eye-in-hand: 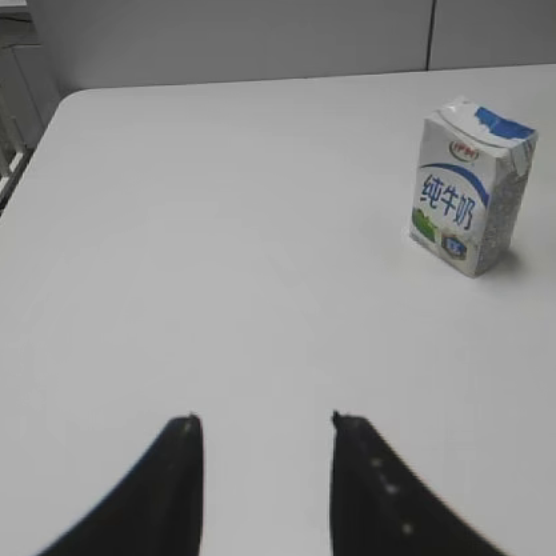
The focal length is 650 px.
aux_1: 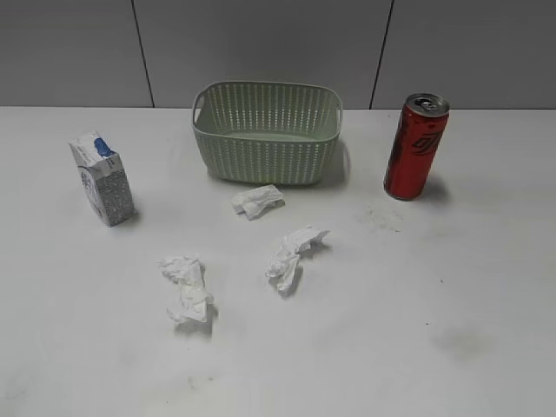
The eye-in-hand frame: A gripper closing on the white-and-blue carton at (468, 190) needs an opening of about 70 mm.
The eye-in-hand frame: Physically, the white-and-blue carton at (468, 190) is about 107 mm in length.
